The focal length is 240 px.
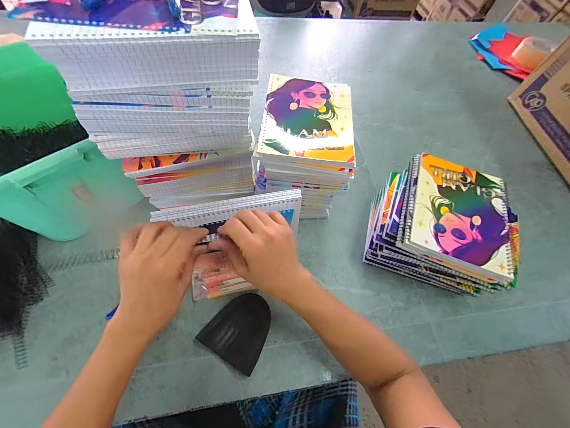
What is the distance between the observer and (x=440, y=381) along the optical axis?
4.050ft

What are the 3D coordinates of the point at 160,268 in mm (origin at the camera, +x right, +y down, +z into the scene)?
(-120, 52, 235)

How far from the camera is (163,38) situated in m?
0.23

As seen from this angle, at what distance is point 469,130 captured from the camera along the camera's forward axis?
71.2 centimetres

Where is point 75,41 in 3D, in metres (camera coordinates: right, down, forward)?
(-0.184, -0.151, 0.213)

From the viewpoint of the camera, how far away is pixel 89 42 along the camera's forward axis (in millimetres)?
215

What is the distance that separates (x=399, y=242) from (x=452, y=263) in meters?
0.08

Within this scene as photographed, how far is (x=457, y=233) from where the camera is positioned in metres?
0.37

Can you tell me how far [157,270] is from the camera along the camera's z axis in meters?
0.23

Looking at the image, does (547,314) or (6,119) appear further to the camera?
(6,119)

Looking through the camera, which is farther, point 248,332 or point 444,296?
point 444,296

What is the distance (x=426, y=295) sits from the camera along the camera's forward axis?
1.533 ft

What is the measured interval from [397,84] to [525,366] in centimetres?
159.8

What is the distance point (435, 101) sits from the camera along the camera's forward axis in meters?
0.78

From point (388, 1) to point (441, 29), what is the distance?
32.45 inches

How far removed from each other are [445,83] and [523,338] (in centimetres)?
81.4

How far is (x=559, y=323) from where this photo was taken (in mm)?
474

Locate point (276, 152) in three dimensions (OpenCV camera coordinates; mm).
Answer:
(-13, -92, 363)

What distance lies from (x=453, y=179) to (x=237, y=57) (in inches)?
15.88

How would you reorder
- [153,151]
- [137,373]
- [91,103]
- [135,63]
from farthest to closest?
[137,373]
[153,151]
[91,103]
[135,63]

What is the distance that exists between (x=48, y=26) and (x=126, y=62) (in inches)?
2.26

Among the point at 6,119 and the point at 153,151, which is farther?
the point at 6,119

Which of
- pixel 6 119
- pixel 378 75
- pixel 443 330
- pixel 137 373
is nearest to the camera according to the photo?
pixel 137 373
